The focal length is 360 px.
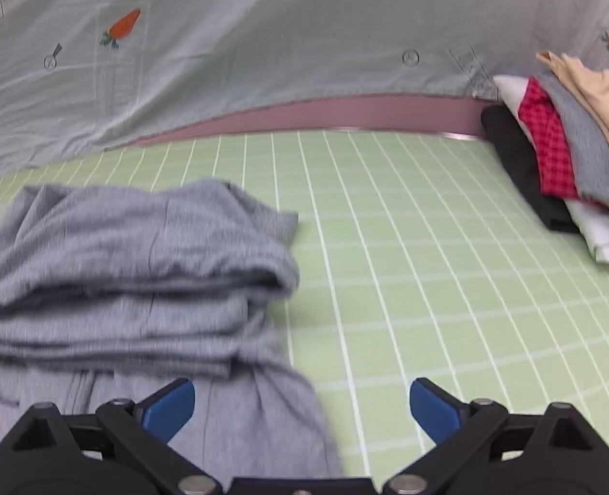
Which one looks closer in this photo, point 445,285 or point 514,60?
point 445,285

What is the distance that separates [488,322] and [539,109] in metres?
0.347

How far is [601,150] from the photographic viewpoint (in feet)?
1.053

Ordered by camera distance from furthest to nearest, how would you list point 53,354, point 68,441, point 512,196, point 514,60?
point 514,60 > point 512,196 > point 53,354 > point 68,441

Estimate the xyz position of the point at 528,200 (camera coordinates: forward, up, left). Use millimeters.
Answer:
(421, 73, -303)

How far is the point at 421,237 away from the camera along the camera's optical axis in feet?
1.164

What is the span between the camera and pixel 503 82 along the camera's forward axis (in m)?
0.481

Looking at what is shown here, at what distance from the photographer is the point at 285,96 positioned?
0.526m

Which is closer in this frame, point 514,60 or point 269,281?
point 269,281

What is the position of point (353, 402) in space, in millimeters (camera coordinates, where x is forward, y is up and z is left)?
(223, -102, -33)

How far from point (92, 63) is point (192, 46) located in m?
0.160

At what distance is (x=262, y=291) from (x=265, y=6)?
15.96 inches

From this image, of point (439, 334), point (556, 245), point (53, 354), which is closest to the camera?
point (53, 354)

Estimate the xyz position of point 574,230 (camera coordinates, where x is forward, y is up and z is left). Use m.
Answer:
(0.379, 0.035, -0.353)

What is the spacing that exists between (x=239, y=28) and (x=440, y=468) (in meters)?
0.530

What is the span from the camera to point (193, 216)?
27.7 cm

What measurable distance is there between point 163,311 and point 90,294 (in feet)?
0.229

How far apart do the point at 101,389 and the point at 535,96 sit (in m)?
0.606

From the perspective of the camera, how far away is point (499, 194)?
0.434 metres

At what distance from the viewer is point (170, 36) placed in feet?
1.410

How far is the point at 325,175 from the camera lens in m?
0.440

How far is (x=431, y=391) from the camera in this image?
0.104m
